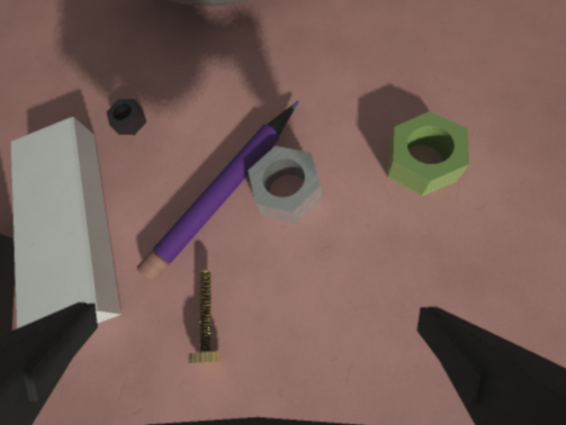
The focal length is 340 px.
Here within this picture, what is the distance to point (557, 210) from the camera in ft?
0.524

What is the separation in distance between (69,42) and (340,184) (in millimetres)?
230

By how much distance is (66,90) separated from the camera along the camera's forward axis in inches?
9.15

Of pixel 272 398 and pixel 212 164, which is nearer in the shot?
pixel 272 398

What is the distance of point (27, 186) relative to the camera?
0.181 m

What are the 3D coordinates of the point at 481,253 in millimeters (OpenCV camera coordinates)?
(89, 19, 157)

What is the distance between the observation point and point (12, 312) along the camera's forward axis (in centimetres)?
17.9

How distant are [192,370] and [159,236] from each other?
0.232 feet

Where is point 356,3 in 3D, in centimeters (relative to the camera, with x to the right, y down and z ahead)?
(4.6, -13.2, 22.2)

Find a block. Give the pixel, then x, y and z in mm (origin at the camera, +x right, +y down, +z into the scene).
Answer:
(60, 224), at (-113, 6, 169)

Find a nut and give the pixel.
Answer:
(278, 169)

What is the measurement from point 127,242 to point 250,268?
71 millimetres

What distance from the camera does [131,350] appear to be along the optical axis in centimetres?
16.3

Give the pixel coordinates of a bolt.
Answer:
[205,323]

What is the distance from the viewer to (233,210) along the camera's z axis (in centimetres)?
18.2

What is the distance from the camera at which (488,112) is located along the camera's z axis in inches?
7.16

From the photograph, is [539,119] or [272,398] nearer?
[272,398]

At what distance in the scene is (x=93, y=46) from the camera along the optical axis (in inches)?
9.62

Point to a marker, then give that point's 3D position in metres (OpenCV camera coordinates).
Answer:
(213, 197), at (-0.036, -0.008, 0.174)

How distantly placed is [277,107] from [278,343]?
130 mm
